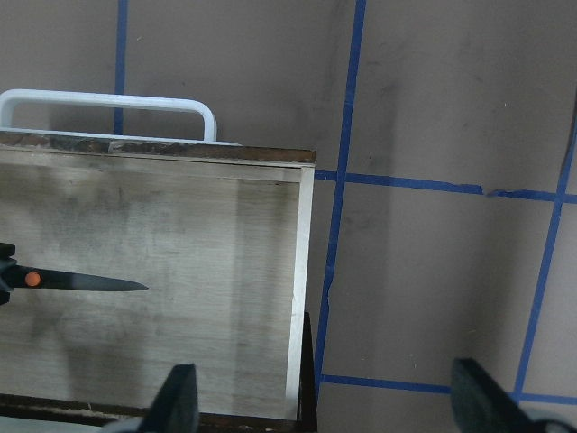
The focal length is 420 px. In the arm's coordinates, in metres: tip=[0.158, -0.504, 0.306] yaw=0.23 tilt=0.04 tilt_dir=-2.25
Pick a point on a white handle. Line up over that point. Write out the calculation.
White handle: pixel (11, 98)
Going straight down, the gripper lands at: (310, 236)
Gap right in the image ≈ -0.226 m
Gap up in the image ≈ 0.133 m
Image right, in the arm's axes = (cos(yaw), sin(yaw)) = (cos(0.23), sin(0.23)) = (0.974, 0.228)
Image up, in the arm's axes = (-sin(yaw), cos(yaw)) = (-0.228, 0.974)
Move = gap right · image right + gap up · image up = -0.226 · (0.974, 0.228) + 0.133 · (-0.228, 0.974) = (-0.250, 0.078) m
New position = tip + move = (0.158, -0.504) + (-0.250, 0.078) = (-0.092, -0.426) m
Length of the move = √((-0.250)² + 0.078²) = 0.262 m
Lined up before moving (within 0.02 m)? 0.262 ≥ 0.02, so no
